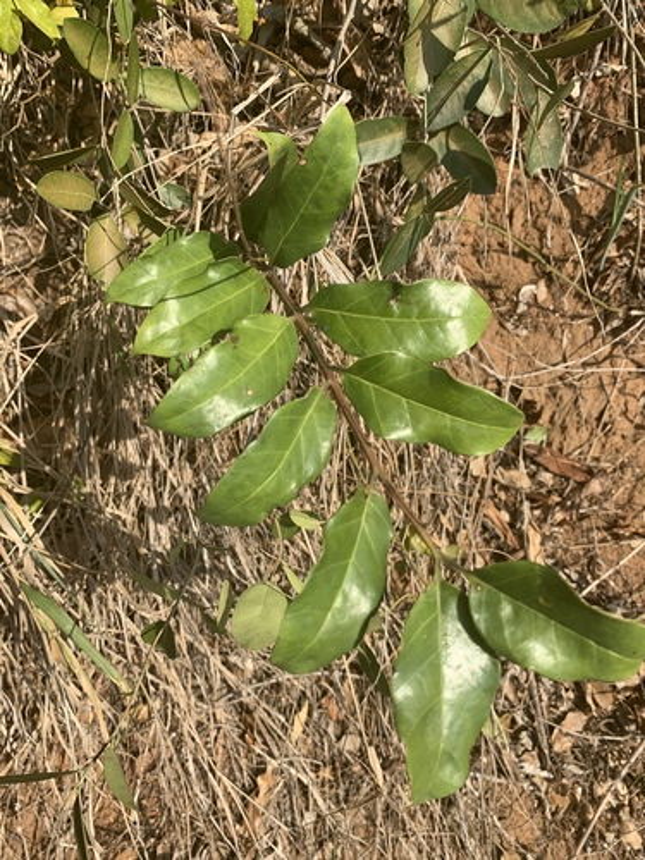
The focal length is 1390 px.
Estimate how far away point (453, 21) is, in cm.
66.6
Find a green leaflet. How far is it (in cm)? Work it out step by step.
Position in the image: (441, 692)
Opposite edges: (436, 797), (444, 582)
Span in the image = sqrt((444 - 436)**2 + (797 - 582)**2) = 215 px
Physical span ~ 8.2 cm
Distance = focal length * physical span / span in the image = 1390 * 8.2 / 215 = 53.0 cm
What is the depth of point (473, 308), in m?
0.581
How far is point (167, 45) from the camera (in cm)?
77.5
